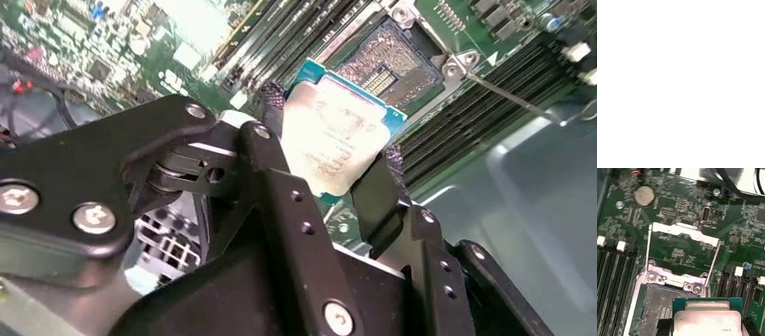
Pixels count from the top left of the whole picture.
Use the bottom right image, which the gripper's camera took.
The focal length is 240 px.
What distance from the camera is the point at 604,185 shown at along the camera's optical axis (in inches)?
9.58

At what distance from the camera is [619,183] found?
249 millimetres

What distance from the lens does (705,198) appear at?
0.804 feet

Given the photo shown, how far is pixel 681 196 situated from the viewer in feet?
0.81

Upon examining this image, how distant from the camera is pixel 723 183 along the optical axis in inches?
9.98

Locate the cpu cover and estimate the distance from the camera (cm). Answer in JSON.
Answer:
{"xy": [682, 252], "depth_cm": 24.6}

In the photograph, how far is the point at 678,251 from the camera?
24.6cm

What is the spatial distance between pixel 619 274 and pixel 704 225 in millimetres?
99

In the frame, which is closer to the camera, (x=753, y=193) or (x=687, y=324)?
(x=687, y=324)

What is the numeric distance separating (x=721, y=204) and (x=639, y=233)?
3.54 inches

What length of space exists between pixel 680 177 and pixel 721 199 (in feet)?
0.16

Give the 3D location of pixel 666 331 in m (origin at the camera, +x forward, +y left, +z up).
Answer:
(0.135, 0.008, -0.043)

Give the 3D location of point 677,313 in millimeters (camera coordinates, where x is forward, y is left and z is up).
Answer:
(153, 2, -38)

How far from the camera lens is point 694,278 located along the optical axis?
239 millimetres

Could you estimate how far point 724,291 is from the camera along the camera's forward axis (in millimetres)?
241

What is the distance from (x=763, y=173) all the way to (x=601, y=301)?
217 mm

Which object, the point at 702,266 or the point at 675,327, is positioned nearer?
the point at 675,327
